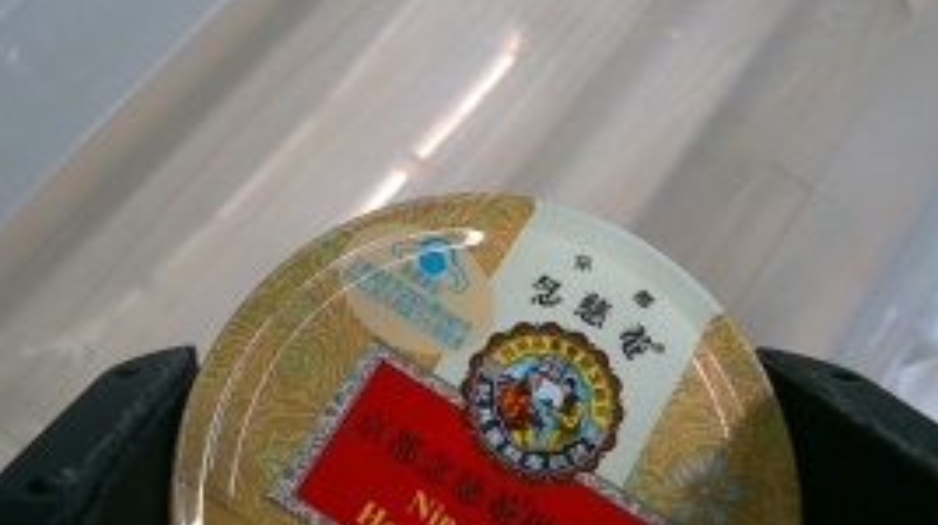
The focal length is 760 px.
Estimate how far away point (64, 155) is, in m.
0.24
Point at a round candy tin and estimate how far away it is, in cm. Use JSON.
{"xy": [484, 481], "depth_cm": 7.9}
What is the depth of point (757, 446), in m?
0.08
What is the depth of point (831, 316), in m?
0.23
